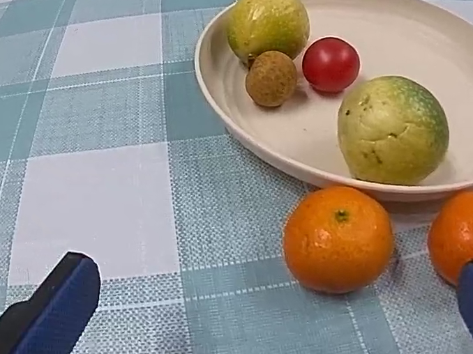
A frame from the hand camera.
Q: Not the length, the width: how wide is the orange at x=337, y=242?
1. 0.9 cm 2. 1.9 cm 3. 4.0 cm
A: 3.
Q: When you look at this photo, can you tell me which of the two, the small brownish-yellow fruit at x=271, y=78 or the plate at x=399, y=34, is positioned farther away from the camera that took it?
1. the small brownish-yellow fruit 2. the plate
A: 2.
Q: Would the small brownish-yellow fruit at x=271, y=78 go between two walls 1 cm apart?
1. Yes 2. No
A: 2.
